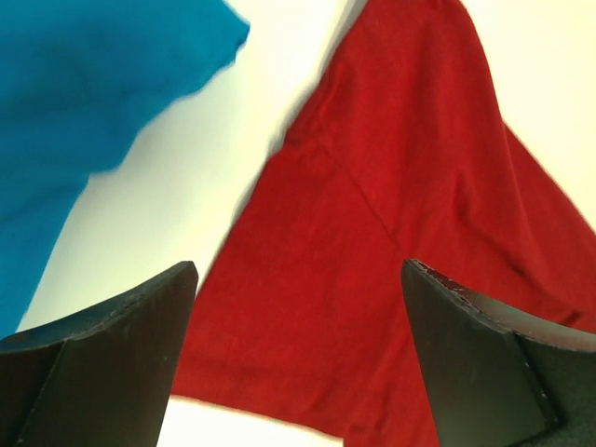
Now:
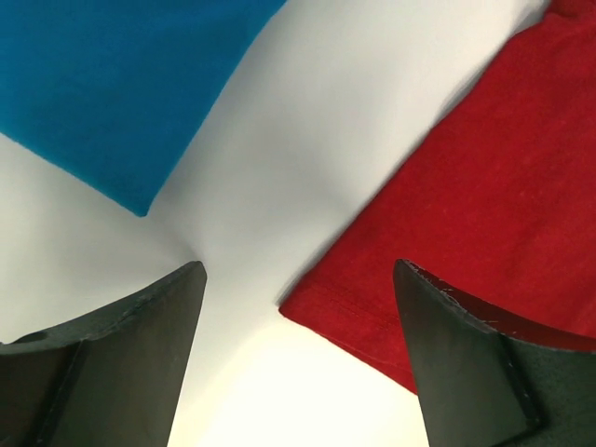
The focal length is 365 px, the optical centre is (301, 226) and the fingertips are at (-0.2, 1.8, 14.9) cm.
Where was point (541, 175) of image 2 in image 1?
[324, 238]
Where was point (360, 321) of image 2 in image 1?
[220, 381]
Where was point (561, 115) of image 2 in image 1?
[320, 198]
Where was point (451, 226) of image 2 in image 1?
[269, 292]
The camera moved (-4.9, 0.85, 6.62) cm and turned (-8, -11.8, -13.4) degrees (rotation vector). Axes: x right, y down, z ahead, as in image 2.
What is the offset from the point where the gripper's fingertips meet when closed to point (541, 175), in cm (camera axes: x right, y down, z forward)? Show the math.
In image 1: (324, 238)
Lens distortion: small
With the camera's turn undone = (324, 238) rotated by (8, 11.8, 13.4) degrees = (404, 201)
Shift in x = 404 - 541 = -137 px
Pixels from centre = 404 - 301 = 103 px
Depth = (focal length * move right - pixels from centre * move ahead) / shift = (365 * (-4.9) - 103 * 6.62) / (-137) = (-1788.5 - 681.86) / (-137) = -2470.36 / (-137) = 18.0 cm
Right of the camera ≈ 12.0 cm
Down from the camera ≈ -2.5 cm
From the fingertips = (right, down, depth) - fingertips = (12.0, -2.5, 18.0) - (-0.2, 1.8, 14.9) = (12.2, -4.3, 3.1) cm
Is that point where the fingertips would close? no
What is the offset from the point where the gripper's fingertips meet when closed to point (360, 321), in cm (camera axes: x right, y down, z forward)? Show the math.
In image 1: (220, 381)
Lens distortion: small
With the camera's turn undone = (220, 381) rotated by (8, 11.8, 13.4) degrees = (272, 308)
Shift in x = 272 - 360 = -88 px
Pixels from centre = 272 - 301 = -29 px
Depth = (focal length * move right - pixels from centre * move ahead) / shift = (365 * (-4.9) - (-29) * 6.62) / (-88) = (-1788.5 - (-191.98)) / (-88) = -1596.52 / (-88) = 18.1 cm
Right of the camera = (x - centre x) * depth / focal length = (360 - 301) * 18.1 / 365 = 2.9 cm
Down from the camera = (y - centre y) * depth / focal length = (321 - 226) * 18.1 / 365 = 4.7 cm
From the fingertips = (right, down, depth) - fingertips = (2.9, 4.7, 18.1) - (-0.2, 1.8, 14.9) = (3.1, 2.9, 3.2) cm
Is that point where the fingertips would close? no
